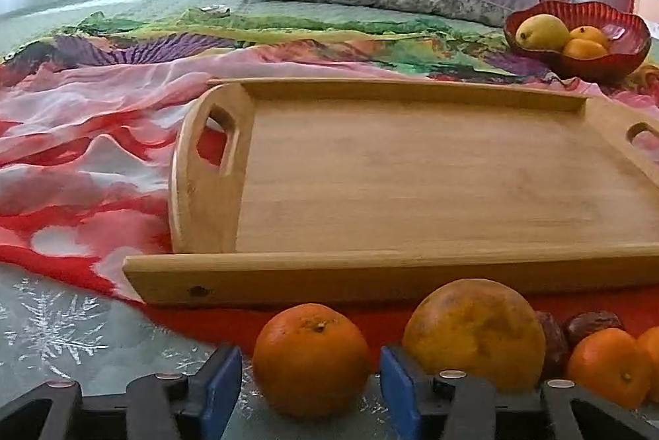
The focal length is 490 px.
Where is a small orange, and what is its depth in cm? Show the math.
Position in the image: (309, 358)
Edges: (257, 337), (364, 390)
Size in pixels = sqrt((364 - 257)**2 + (390 - 337)**2) = 119 px
Physical size ~ 4.0 cm
Distance = focal length * physical size / size in pixels = 490 * 4.0 / 119 = 16.5 cm
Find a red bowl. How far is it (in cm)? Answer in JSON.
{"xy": [628, 44], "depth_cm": 54.1}
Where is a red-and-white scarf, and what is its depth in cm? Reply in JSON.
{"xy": [6, 166], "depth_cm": 29.9}
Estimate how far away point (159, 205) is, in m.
0.26
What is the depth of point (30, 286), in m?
0.21
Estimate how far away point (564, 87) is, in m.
0.49
